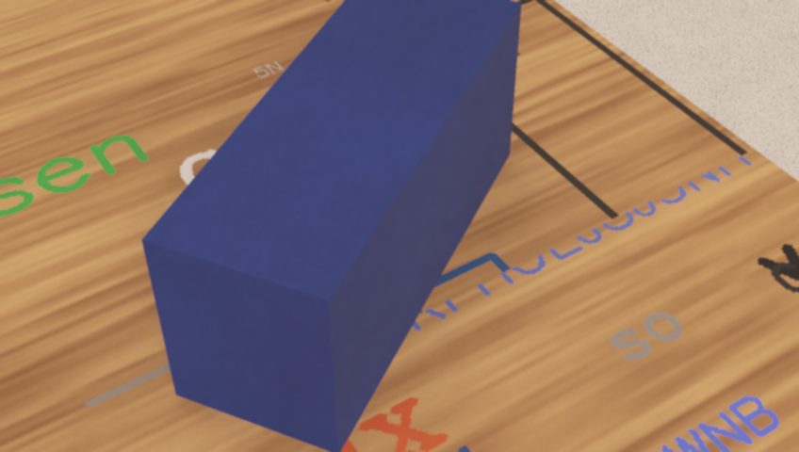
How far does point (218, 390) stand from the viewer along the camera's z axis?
27.8cm

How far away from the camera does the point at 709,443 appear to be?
0.276 metres

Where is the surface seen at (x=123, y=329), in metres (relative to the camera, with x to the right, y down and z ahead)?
(-0.071, 0.027, 0.303)

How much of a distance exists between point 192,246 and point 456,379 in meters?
0.079

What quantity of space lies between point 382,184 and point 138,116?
0.433 feet

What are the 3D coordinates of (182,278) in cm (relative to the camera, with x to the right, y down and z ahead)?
(-4.7, 1.1, 25.4)

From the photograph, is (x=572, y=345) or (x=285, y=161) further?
(x=572, y=345)

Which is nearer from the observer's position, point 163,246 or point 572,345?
point 163,246

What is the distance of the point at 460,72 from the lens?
29.3 cm

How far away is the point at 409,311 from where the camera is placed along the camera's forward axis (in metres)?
0.297

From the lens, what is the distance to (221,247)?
0.816 ft

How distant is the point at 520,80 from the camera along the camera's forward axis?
0.379m

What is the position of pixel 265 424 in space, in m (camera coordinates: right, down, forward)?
(-0.032, 0.047, 0.279)

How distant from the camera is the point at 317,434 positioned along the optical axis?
27.3 centimetres

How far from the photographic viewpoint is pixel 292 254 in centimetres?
24.7

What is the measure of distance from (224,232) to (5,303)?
0.090m

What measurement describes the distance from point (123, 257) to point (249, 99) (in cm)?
7.6

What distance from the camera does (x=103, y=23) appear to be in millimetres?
404

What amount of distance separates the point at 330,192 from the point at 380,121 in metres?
0.028

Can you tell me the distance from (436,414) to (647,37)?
5.468 feet
